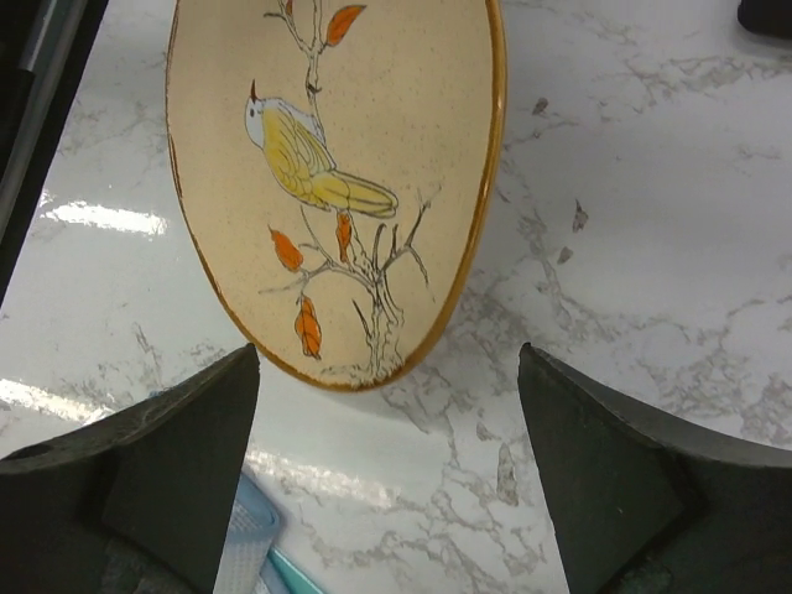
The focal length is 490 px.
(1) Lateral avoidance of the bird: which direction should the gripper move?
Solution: Right
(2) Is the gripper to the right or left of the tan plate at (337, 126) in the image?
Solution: Right
